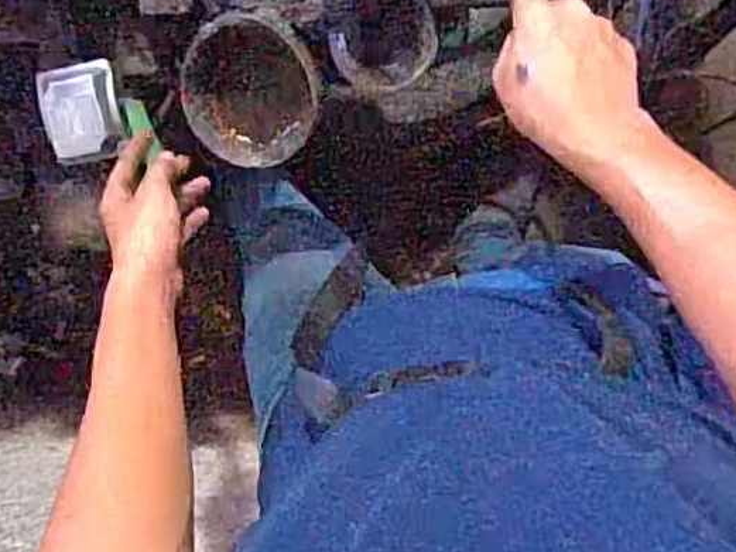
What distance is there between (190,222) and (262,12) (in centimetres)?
17.9

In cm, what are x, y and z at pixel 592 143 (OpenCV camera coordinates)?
(12.6, -7.6, 48.1)

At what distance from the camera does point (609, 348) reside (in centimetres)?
48.8

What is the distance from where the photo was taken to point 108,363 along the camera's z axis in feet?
1.64

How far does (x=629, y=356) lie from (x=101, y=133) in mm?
485

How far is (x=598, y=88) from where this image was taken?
1.617ft

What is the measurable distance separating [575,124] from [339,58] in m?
0.24

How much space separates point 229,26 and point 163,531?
1.326 feet

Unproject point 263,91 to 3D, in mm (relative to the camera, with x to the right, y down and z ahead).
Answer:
(-89, -157, 685)

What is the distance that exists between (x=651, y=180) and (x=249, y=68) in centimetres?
35.3

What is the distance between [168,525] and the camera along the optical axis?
44.7 centimetres

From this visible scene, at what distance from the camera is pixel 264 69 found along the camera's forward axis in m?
0.68

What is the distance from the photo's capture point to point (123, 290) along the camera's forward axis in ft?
1.75

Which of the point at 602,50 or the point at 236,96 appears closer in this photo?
the point at 602,50

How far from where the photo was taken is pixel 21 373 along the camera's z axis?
4.504ft

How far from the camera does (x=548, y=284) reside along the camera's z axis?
56.7 cm

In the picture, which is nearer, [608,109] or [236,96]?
[608,109]

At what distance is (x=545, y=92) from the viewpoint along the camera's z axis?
1.644ft

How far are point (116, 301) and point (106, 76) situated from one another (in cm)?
27.3

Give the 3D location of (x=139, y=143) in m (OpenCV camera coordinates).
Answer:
(-0.188, -0.109, 0.660)
